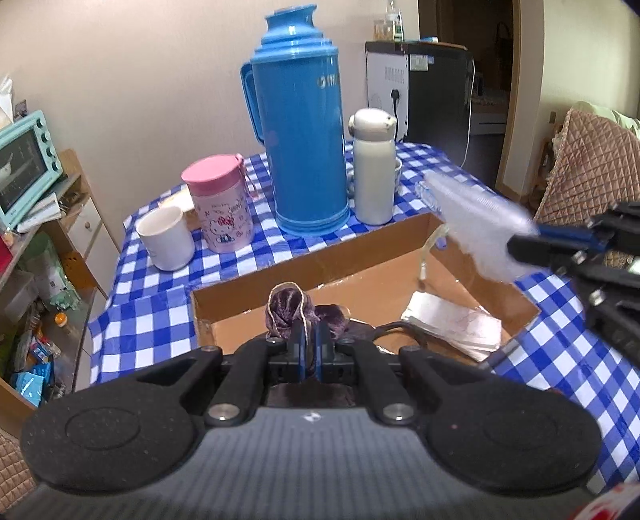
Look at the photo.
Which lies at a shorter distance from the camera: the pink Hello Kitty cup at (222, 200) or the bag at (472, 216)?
The bag
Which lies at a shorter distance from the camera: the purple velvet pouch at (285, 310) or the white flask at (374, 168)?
The purple velvet pouch
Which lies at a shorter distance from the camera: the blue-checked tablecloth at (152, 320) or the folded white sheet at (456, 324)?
The folded white sheet
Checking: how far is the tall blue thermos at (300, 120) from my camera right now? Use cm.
About 37.5 cm
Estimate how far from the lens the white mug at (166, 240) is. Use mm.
About 412 mm
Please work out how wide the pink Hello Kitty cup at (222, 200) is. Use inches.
About 3.3 in
